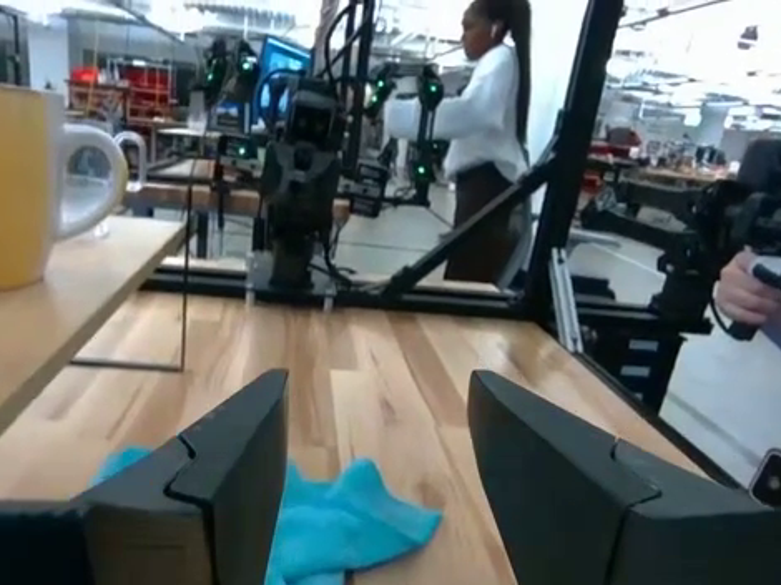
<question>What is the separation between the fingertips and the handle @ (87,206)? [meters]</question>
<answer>Something like 0.271 m.</answer>
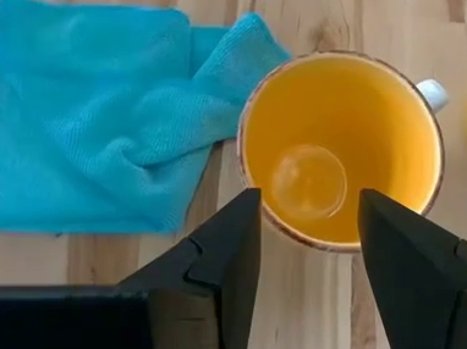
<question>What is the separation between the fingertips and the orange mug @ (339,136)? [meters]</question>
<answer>Something like 0.108 m.</answer>
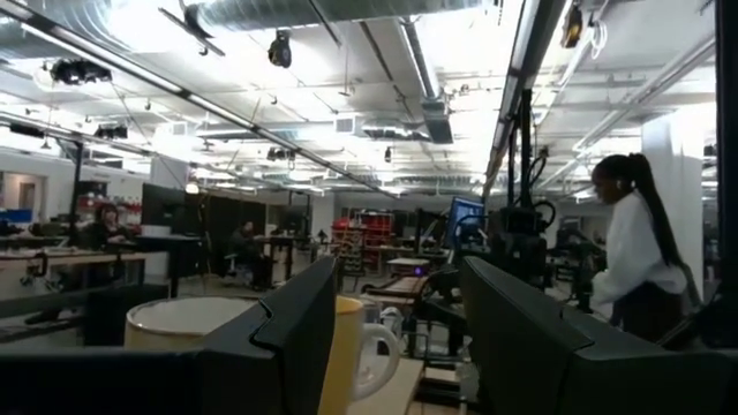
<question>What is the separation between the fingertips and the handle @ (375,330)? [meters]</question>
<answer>Something like 0.228 m.</answer>
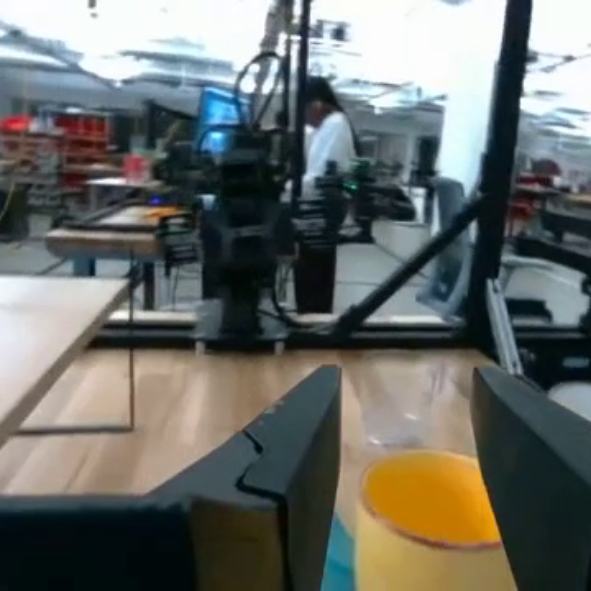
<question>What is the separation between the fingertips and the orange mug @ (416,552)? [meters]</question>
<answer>Something like 0.164 m.</answer>
